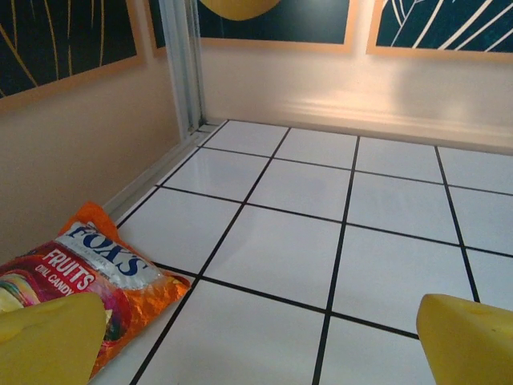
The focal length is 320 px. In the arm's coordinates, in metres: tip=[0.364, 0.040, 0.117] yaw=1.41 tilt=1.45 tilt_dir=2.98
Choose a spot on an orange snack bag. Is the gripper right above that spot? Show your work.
Orange snack bag: at (87, 273)
Spot straight below the gripper: below the picture
Offset right in the picture ≈ -0.112 m
Offset up in the picture ≈ 0.084 m
Picture right, in the arm's axes = (cos(yaw), sin(yaw)) = (cos(1.41), sin(1.41)) = (0.160, 0.987)
Picture up, in the arm's axes = (-sin(yaw), cos(yaw)) = (-0.987, 0.160)
Move = offset right × picture right + offset up × picture up = -0.112 × (0.160, 0.987) + 0.084 × (-0.987, 0.160) = (-0.101, -0.097) m
New position = tip + move = (0.364, 0.040) + (-0.101, -0.097) = (0.263, -0.057) m
Length of the move = √((-0.101)² + (-0.097)²) = 0.140 m
Lined up (within 0.02 m)? 0.140 ≥ 0.02, so no
